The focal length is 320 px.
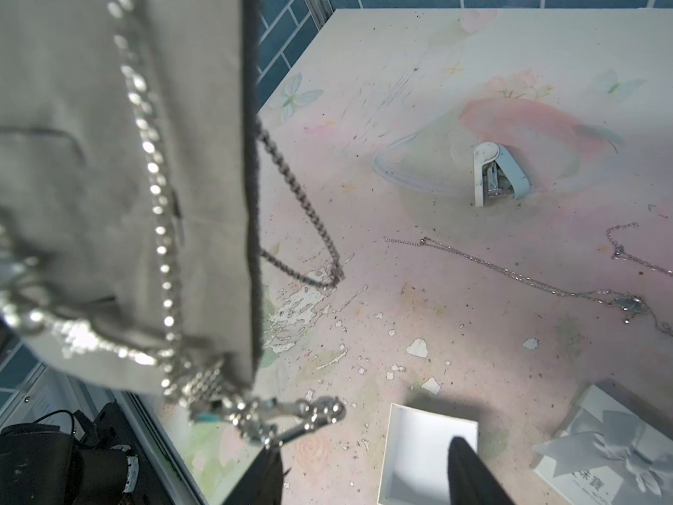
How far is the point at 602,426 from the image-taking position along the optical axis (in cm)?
21.6

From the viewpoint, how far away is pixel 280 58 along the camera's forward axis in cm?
68.5

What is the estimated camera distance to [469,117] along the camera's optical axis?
1.361ft

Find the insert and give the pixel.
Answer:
(46,121)

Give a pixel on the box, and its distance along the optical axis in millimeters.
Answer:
[429,462], 262 millimeters

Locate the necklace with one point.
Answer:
(153, 171)

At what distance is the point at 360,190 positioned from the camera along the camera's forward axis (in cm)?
43.4

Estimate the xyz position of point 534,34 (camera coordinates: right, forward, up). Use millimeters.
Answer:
(272, 435, 278)

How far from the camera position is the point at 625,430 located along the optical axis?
0.679 ft

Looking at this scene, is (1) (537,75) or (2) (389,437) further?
(1) (537,75)

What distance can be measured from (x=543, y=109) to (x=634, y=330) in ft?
0.84

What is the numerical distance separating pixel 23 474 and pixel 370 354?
32.4cm

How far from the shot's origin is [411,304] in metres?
0.33

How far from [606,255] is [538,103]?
20.0 cm

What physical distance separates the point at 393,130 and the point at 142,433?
494 mm

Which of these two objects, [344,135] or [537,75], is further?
[344,135]

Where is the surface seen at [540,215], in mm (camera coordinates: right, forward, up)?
(210, 317, 35)

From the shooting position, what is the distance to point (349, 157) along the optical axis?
47.2 centimetres

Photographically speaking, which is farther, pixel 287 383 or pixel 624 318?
pixel 287 383

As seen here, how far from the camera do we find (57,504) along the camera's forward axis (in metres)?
0.30
